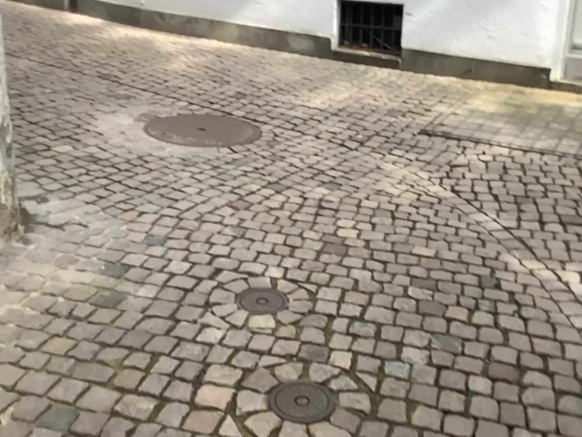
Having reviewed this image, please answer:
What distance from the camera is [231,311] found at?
2.78 metres

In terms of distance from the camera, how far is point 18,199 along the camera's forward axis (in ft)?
11.6

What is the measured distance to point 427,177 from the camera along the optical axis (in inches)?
168

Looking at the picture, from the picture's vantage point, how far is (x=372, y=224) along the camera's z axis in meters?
3.63

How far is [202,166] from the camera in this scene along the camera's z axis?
13.9 feet

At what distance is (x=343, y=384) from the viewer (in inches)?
94.3

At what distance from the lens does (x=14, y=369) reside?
240cm

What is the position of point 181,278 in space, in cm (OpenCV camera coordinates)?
(-42, 23, 298)

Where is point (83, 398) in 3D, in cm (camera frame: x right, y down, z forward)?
(-60, 52, 228)

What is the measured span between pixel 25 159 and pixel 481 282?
96.1 inches

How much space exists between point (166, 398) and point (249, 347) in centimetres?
37

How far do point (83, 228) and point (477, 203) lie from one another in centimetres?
195

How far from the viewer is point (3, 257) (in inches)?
120

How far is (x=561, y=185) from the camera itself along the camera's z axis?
4.17 m

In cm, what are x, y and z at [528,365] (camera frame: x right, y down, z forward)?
(79, 49, 255)
